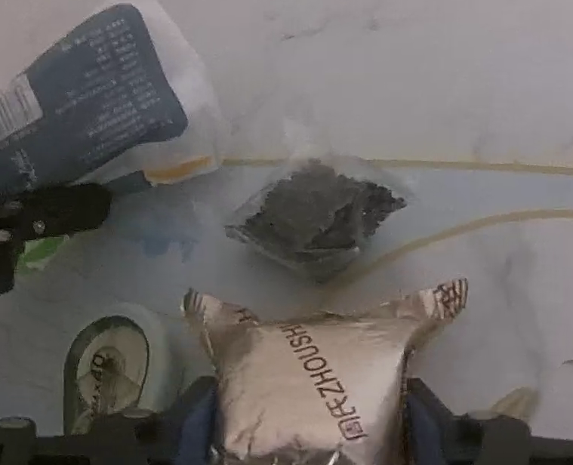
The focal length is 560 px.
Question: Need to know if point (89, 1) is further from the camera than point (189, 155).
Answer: Yes

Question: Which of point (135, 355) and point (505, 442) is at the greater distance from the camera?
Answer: Point (135, 355)

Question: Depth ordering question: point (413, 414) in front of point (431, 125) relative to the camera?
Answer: Yes

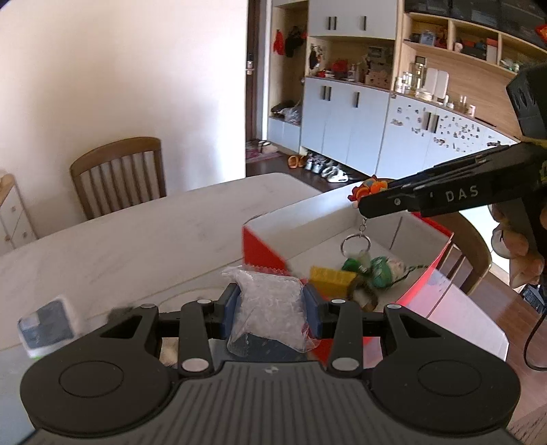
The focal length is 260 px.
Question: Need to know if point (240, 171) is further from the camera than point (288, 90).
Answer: No

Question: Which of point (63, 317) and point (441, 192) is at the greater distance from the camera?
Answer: Point (63, 317)

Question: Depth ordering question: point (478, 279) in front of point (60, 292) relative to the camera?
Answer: No

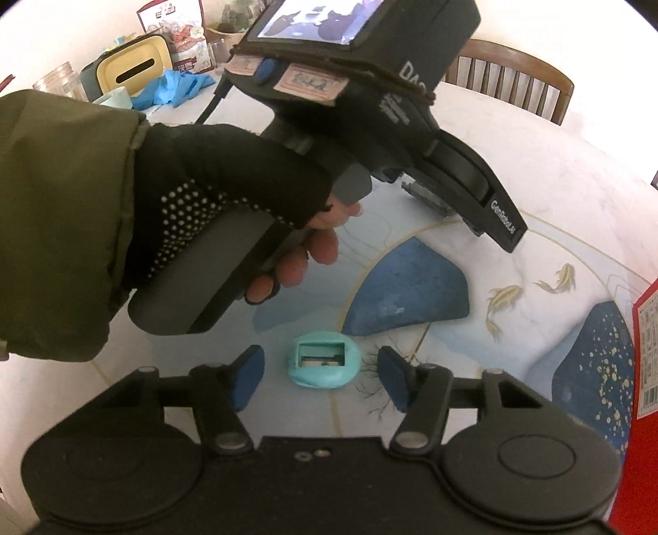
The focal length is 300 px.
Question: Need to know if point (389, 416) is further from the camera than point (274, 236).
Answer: Yes

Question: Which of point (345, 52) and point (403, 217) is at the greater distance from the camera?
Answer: Point (403, 217)

